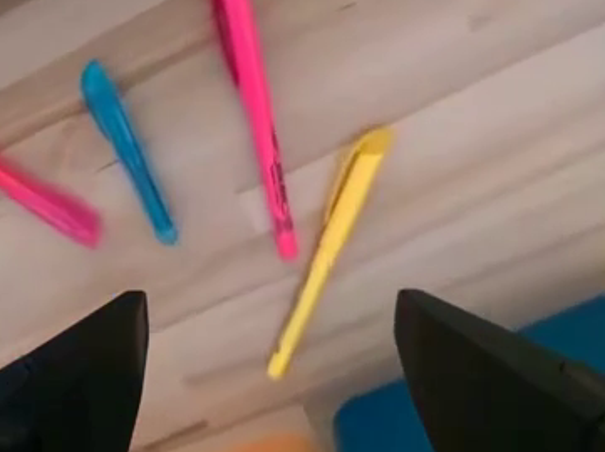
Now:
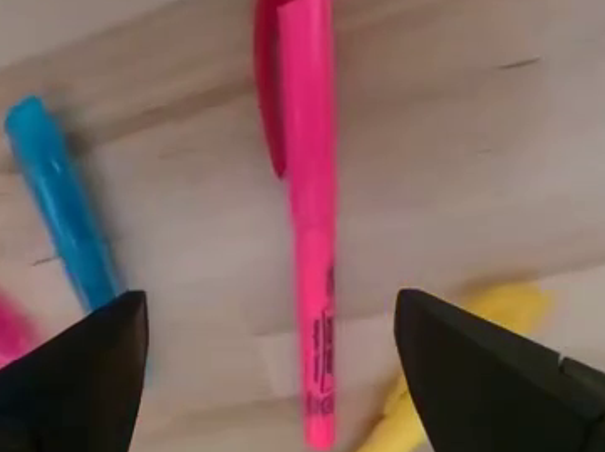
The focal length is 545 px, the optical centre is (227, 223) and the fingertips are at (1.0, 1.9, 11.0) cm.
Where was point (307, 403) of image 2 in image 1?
[276, 225]
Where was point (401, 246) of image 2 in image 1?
[311, 117]
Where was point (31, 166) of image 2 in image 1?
[96, 106]
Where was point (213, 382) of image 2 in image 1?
[216, 232]
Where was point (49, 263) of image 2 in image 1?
[110, 167]
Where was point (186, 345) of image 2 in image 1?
[196, 208]
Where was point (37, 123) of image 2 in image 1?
[99, 77]
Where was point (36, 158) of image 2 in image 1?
[99, 100]
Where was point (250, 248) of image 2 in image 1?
[225, 135]
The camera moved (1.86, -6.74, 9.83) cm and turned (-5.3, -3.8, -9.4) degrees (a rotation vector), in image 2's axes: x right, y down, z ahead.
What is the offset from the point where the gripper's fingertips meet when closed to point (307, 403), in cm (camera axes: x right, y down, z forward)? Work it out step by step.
Match in image 1: (276, 225)
Lens distortion: small
Without the rotation = (276, 225) rotated by (5.3, 3.8, 9.4) degrees = (316, 186)
Parallax in y = 186 - 403 = -217 px
Pixels from centre = 186 - 223 = -37 px
Depth = (focal length * move down - pixels from centre * move ahead) / parallax = (545 * (-6.74) - (-37) * 9.83) / (-217) = (-3673.3 - (-363.71)) / (-217) = -3309.59 / (-217) = 15.3 cm
Right of the camera = (x - centre x) * depth / focal length = (307 - 227) * 15.3 / 545 = 2.2 cm
Down from the camera = (y - centre y) * depth / focal length = (403 - 223) * 15.3 / 545 = 5.1 cm
Offset = (right, down, depth) - fingertips = (2.2, 5.1, 15.3) - (1.0, 1.9, 11.0) = (1.2, 3.2, 4.3) cm
Between the fingers? no
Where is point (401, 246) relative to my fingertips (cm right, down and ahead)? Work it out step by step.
Match in image 1: (311, 117)
Lens distortion: small
Without the rotation = (311, 117) rotated by (5.3, 3.8, 9.4) degrees = (372, 81)
Parallax in y = 81 - 246 = -165 px
Pixels from centre = 81 - 223 = -142 px
Depth = (focal length * move down - pixels from centre * move ahead) / parallax = (545 * (-6.74) - (-142) * 9.83) / (-165) = (-3673.3 - (-1395.86)) / (-165) = -2277.44 / (-165) = 13.8 cm
Right of the camera = (x - centre x) * depth / focal length = (401 - 227) * 13.8 / 545 = 4.4 cm
Down from the camera = (y - centre y) * depth / focal length = (246 - 223) * 13.8 / 545 = 0.6 cm
Offset = (right, down, depth) - fingertips = (4.4, 0.6, 13.8) - (1.0, 1.9, 11.0) = (3.4, -1.3, 2.8) cm
Between the fingers? no
